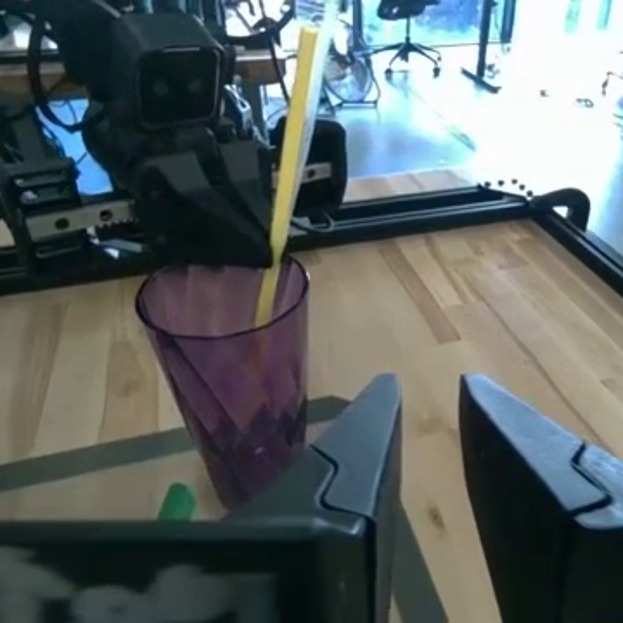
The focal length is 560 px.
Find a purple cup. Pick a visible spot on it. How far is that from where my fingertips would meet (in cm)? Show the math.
Where the fingertips would meet: at (442, 404), depth ≈ 10.9 cm
Purple cup: at (231, 360), depth ≈ 27.5 cm
Forward = object depth − fingertip depth = 27.5 − 10.9 = 16.6 cm
Right of the fingertips ≈ -8.7 cm
Down from the fingertips ≈ 0.7 cm
Straight-line distance = √(forward² + right² + down²) = √(16.6² + (-8.7)² + 0.7²) = 18.8 cm
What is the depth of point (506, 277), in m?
0.60
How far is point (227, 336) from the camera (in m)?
0.27
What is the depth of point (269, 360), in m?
0.29
